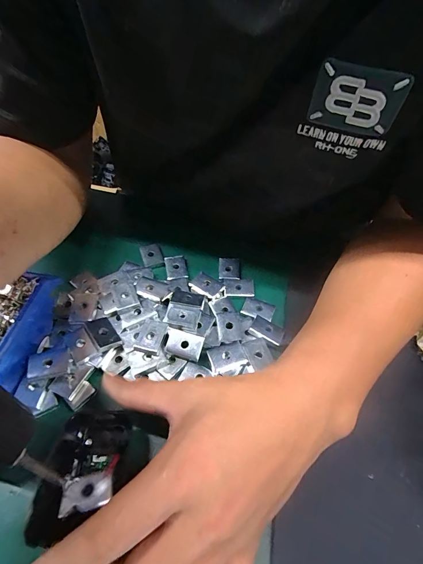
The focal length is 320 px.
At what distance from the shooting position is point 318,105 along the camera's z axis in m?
0.178

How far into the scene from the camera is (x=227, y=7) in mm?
155

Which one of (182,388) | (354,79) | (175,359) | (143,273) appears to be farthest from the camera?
(143,273)

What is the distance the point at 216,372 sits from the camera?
0.246 m

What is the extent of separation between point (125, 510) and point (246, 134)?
22.0 cm

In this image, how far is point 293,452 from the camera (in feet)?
0.562

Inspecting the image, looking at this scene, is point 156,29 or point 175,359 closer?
point 156,29

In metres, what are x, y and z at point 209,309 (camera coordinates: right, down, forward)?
(-0.002, 0.024, 0.281)

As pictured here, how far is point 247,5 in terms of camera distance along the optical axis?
15.3 centimetres

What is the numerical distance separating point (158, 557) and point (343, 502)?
118 millimetres

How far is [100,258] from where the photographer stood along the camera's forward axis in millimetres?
317

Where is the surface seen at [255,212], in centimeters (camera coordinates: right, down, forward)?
(4.1, -6.4, 29.7)

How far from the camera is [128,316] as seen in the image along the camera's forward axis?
10.39 inches

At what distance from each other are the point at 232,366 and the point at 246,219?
142 mm

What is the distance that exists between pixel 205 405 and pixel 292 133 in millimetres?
170

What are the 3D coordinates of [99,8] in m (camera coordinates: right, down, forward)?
(-0.062, -0.152, 0.179)

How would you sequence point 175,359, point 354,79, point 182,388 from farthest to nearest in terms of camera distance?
point 175,359 → point 182,388 → point 354,79

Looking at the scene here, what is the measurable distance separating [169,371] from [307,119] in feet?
0.637

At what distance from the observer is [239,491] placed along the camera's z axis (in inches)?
6.04

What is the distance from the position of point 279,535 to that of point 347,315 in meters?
0.137

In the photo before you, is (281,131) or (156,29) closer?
(156,29)

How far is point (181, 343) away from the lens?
0.824 ft

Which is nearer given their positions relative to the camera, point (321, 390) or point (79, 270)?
point (321, 390)
